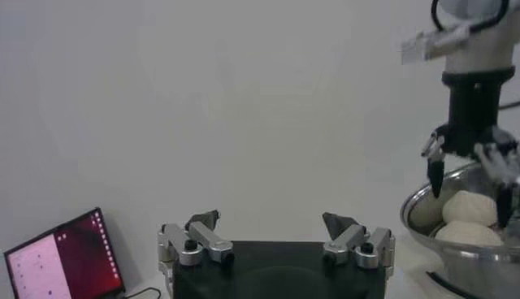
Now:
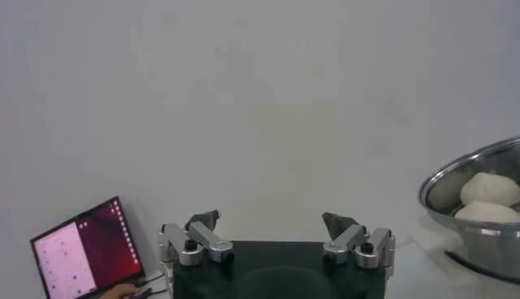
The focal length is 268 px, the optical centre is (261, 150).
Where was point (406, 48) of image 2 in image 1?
[391, 66]
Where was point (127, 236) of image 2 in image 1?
[107, 249]
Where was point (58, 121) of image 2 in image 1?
[40, 129]
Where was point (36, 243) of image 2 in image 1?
[10, 256]
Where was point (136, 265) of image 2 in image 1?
[117, 280]
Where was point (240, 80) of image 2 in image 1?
[227, 93]
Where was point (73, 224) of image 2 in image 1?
[51, 236]
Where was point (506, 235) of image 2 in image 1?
[484, 257]
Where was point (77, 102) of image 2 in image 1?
[61, 110]
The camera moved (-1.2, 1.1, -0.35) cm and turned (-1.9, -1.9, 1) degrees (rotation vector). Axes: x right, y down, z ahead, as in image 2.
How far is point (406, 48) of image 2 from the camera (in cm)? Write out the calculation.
In image 1: (391, 66)
Lens distortion: small
Without the rotation = (391, 66) rotated by (1.9, 1.9, -1) degrees = (402, 52)
Shift in x = 402 - 406 = -4 px, too small to triangulate
Depth: about 64.4 cm
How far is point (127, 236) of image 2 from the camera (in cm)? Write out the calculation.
In image 1: (107, 249)
Lens distortion: small
Without the rotation = (107, 249) rotated by (1.9, 1.9, -1) degrees = (122, 240)
Shift in x = 122 - 127 = -5 px, too small to triangulate
Depth: about 80.2 cm
